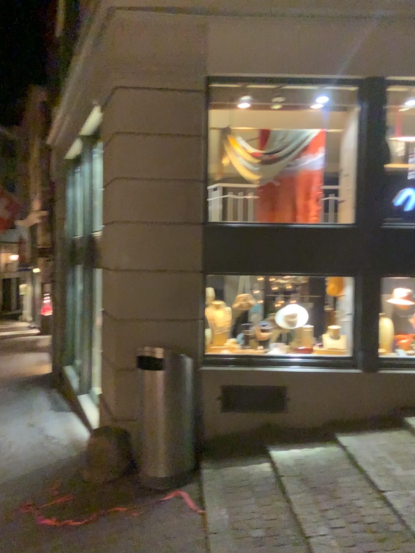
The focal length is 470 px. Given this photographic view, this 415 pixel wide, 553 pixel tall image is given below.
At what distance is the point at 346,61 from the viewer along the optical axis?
4493 millimetres

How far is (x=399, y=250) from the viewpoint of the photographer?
462 centimetres

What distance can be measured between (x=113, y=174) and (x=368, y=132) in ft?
8.24

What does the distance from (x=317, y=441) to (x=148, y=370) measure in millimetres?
1719

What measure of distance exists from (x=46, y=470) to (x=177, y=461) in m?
1.42

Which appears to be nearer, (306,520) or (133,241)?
(306,520)

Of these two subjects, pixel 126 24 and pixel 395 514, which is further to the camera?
pixel 126 24

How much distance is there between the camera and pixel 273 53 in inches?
176

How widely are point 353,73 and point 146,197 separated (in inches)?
91.1

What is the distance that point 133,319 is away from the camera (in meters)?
4.52

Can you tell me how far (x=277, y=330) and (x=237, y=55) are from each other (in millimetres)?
2761

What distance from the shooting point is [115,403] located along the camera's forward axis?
15.3ft

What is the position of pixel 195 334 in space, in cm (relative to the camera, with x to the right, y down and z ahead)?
(-12, 56, 457)

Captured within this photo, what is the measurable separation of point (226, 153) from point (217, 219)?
73 centimetres

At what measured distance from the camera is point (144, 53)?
4388 millimetres

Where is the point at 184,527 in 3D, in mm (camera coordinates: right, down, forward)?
(-160, 1728, 3271)

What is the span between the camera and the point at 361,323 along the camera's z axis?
469cm

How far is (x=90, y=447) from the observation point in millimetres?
4399

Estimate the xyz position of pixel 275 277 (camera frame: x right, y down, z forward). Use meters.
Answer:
(0.68, 0.01, 4.72)

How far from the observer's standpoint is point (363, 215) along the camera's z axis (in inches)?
182

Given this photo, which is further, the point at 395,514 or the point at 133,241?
the point at 133,241
